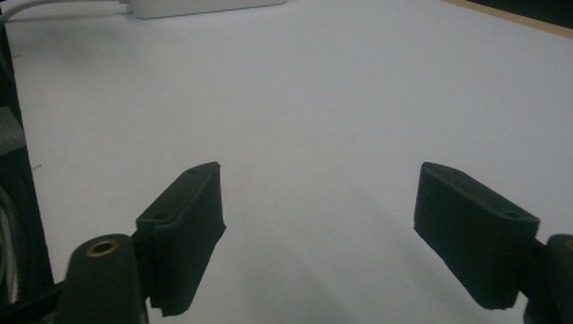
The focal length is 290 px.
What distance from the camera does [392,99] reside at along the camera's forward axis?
243 millimetres

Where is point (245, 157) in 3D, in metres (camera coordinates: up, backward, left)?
(0.003, -0.195, 0.027)

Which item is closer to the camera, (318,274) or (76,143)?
(318,274)

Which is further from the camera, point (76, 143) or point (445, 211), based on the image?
point (76, 143)

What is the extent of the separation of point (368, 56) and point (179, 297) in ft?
0.958

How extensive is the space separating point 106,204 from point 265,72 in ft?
0.574

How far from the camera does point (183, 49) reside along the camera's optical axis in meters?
0.310

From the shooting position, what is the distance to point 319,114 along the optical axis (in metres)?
0.229

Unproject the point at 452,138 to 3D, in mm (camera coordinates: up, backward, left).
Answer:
(17, -208, -118)

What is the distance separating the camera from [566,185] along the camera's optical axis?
0.177 m

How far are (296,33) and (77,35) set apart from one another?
0.825 ft

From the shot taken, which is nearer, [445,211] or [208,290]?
[445,211]

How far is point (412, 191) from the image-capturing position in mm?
174

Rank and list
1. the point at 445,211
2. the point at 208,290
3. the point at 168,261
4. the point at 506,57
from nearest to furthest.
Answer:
1. the point at 168,261
2. the point at 445,211
3. the point at 208,290
4. the point at 506,57

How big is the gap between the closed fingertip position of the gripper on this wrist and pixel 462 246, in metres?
0.054

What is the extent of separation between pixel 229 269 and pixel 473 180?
0.358 feet

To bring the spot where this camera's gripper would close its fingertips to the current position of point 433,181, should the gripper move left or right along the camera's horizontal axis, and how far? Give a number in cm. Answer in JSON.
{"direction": "right", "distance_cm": 3.6}

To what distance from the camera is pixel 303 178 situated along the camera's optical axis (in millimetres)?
181

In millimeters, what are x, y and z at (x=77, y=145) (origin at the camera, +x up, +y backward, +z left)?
(11, -202, 145)

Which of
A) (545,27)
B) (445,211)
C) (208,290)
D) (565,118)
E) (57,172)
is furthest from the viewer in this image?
(545,27)

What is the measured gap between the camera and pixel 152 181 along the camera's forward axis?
17.9cm

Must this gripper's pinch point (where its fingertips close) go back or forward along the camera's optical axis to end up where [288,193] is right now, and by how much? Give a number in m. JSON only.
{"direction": "forward", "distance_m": 0.061}

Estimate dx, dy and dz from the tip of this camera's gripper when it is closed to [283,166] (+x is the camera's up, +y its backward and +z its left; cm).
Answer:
(0.3, -7.7, 1.1)

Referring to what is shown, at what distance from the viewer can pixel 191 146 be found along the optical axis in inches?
7.94

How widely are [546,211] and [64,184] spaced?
28.2cm

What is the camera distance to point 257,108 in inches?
9.20

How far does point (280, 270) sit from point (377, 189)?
7.6cm
